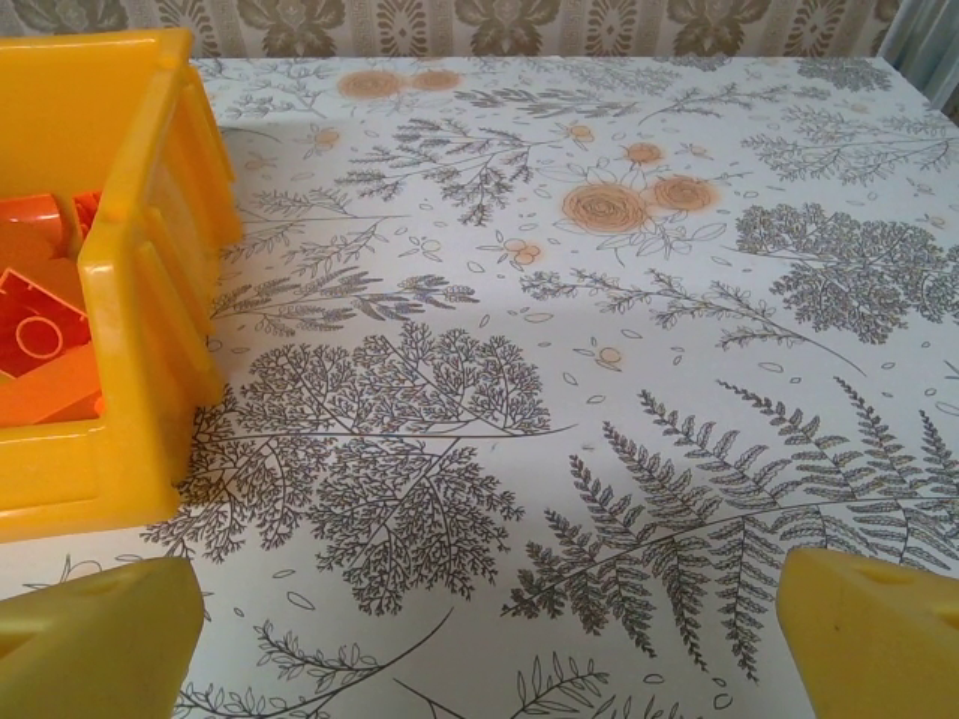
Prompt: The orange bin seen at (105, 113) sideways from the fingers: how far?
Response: left 14.6 cm

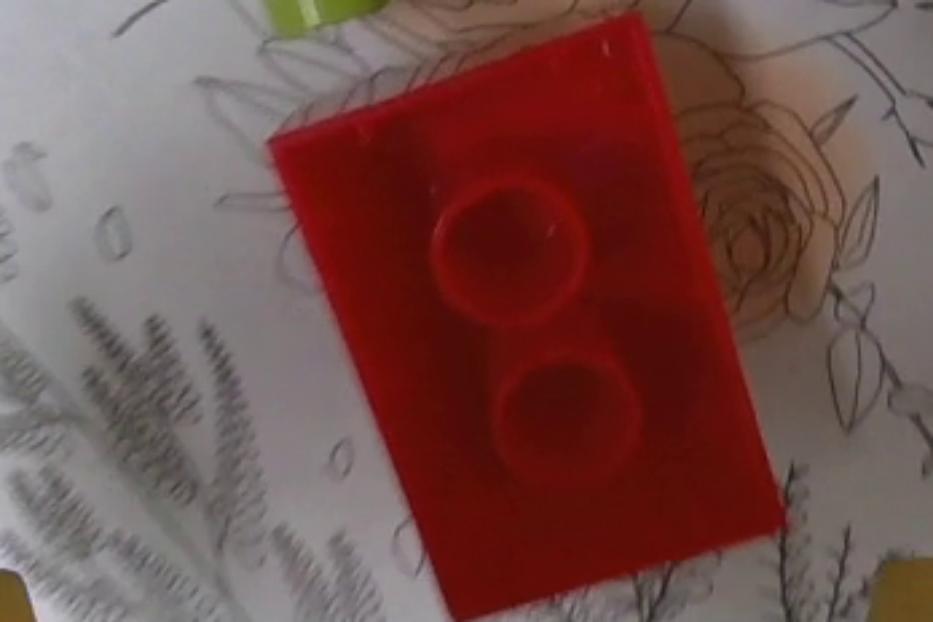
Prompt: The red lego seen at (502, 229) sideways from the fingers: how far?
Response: right 0.4 cm

